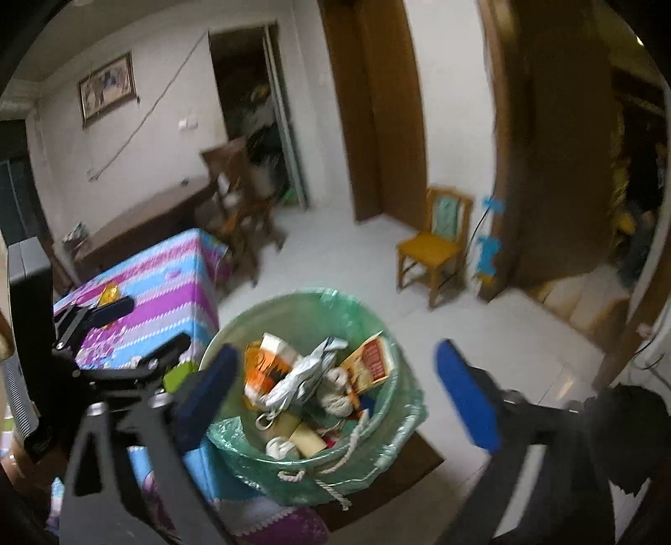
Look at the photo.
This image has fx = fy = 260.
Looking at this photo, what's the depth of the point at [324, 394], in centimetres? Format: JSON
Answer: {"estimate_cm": 30.2}
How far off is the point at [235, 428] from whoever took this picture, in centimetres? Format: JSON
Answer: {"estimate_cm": 20.7}
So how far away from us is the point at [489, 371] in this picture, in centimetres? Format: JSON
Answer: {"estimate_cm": 85.6}
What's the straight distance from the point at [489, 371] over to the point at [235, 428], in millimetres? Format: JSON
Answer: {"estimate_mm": 988}
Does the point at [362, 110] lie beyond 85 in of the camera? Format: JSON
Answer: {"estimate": false}
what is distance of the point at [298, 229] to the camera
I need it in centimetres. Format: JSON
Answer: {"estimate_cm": 221.4}
